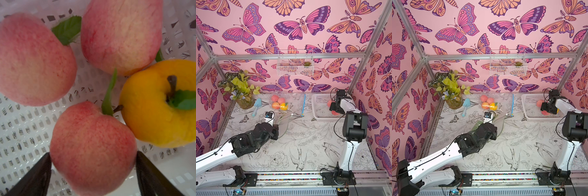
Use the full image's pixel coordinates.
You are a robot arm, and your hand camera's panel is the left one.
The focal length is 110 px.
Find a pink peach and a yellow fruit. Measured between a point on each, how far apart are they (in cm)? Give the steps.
Pink peach: pixel (91, 144), depth ≈ 7.4 cm
Yellow fruit: pixel (168, 110), depth ≈ 7.9 cm
Offset in the image plane ≈ 5.9 cm
Depth offset = 7.9 − 7.4 = 0.5 cm
Distance = √(offset in the image plane² + depth offset²) = √(5.9² + 0.5²) = 5.9 cm
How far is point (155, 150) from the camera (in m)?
0.147
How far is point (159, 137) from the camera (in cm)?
8.4
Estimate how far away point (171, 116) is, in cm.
7.9
